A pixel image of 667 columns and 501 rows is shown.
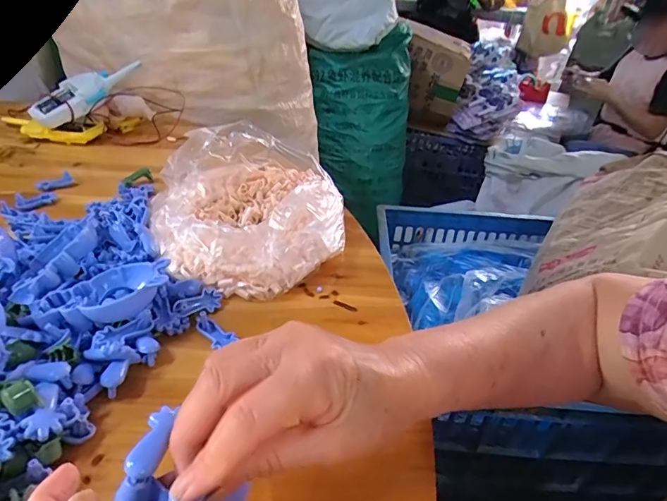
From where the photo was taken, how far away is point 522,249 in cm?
120.7

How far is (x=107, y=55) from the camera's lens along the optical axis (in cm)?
74.7

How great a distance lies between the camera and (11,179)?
55.0cm

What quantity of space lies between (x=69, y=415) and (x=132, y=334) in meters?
0.07

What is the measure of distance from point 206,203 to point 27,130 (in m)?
0.39

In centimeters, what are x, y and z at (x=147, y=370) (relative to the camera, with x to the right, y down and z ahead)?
(-13.4, 8.7, 31.8)

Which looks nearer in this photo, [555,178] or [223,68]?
[223,68]

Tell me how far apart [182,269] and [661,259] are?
769 mm

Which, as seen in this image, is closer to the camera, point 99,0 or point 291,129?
point 99,0

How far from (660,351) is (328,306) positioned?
0.767ft

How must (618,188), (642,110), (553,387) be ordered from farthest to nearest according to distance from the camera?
(642,110) > (618,188) > (553,387)

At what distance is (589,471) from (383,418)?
35.01 inches

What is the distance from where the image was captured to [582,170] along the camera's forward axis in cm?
140.9

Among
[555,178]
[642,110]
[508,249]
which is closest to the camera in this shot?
[508,249]

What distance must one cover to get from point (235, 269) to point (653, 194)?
3.405 ft

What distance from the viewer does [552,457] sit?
0.82m

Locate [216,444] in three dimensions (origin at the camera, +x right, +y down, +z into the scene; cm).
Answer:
(-4.7, 7.8, 17.7)

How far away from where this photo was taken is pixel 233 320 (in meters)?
0.37

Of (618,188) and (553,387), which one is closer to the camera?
(553,387)

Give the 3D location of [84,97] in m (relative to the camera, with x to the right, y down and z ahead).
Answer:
(-0.356, -0.219, 0.632)

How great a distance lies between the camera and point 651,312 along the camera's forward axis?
0.901ft

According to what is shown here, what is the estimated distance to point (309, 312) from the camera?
1.238 feet

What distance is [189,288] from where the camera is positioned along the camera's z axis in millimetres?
366
